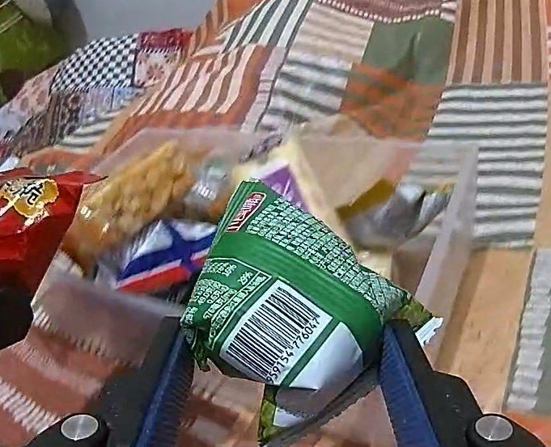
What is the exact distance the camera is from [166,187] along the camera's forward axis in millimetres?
274

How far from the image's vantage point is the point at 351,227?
0.850 ft

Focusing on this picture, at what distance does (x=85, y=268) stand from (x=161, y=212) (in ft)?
0.173

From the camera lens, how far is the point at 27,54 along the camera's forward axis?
4.934 ft

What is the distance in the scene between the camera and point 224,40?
63.2 centimetres

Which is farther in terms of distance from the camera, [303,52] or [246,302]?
[303,52]

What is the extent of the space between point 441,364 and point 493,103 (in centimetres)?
35.1

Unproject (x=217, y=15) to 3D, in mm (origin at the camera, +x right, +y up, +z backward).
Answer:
(-102, 360, -814)

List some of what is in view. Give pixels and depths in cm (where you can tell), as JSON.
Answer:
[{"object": "white barcode panel", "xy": [288, 298], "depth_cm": 10.9}, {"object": "clear plastic rectangular bin", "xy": [445, 201]}]

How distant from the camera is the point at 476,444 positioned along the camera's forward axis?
7.1cm

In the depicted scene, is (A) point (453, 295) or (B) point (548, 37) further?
(B) point (548, 37)

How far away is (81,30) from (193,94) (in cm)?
144.9

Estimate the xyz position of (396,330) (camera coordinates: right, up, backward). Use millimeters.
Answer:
(27, -24, -109)

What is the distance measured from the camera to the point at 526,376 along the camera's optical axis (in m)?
0.213

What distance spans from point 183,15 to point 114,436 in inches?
68.96

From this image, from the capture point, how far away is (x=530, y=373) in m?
0.213

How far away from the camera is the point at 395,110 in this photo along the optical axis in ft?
1.738

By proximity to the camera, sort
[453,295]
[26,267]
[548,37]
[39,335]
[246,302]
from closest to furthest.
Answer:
[246,302] < [26,267] < [453,295] < [39,335] < [548,37]
